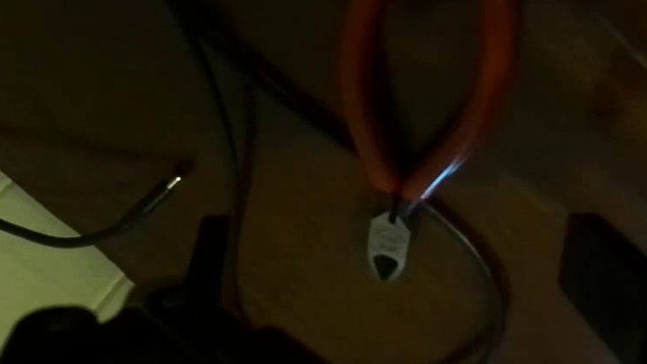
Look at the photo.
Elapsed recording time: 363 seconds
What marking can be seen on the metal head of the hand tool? The grey metal head has a dark, roughly triangular patch near its tip.
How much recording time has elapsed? 363 seconds
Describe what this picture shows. A dimly lit brown surface holds a hand tool with orange-red handles and some thin dark cables, with black shapes along the edges of the view.
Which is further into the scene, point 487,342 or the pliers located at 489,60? Point 487,342, by depth.
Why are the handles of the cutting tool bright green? They aren't green; they're orange-red.
